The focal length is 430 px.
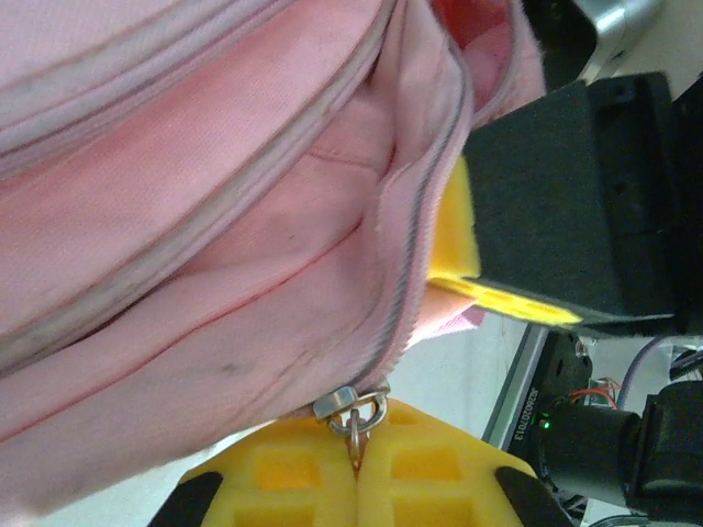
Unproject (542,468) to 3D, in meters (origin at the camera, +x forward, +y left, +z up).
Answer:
(0.302, -0.134, -0.146)

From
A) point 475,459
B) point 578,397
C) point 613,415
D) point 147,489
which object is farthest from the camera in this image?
point 578,397

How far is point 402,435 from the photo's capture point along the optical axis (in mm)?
74

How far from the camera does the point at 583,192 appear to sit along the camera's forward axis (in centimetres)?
9.5

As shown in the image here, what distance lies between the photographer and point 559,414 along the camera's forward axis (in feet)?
1.029

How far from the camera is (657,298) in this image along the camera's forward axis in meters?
0.092

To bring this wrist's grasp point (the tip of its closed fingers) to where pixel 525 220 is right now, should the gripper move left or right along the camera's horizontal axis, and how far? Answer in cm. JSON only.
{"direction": "right", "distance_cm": 3.7}

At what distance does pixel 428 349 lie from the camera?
26.3 centimetres

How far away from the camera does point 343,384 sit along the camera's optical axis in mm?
79

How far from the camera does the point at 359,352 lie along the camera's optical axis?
8.0 cm

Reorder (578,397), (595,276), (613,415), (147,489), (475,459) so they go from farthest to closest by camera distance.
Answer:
(578,397) > (613,415) > (147,489) > (595,276) > (475,459)

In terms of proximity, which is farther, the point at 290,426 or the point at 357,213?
the point at 357,213

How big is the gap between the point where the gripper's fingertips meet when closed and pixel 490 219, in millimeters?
54

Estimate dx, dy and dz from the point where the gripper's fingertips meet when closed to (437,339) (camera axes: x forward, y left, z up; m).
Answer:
(0.176, -0.051, -0.014)

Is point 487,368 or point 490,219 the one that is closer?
point 490,219

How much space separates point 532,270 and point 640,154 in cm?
3.9

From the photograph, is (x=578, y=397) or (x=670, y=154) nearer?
(x=670, y=154)

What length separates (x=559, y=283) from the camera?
0.304ft

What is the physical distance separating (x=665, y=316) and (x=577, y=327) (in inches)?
0.77

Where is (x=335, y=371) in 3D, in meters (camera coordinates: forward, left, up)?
(0.079, 0.003, -0.020)

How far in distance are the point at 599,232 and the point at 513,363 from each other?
25.5 centimetres

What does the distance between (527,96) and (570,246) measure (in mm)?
45

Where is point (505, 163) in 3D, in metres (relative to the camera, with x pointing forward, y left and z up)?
(0.100, -0.036, 0.023)

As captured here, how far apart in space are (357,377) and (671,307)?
7.0 centimetres

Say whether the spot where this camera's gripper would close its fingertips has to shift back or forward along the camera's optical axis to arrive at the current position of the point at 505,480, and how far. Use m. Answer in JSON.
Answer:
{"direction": "back", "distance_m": 0.033}

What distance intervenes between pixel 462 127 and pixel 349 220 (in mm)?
34

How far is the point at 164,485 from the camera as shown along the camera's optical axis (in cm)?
15.9
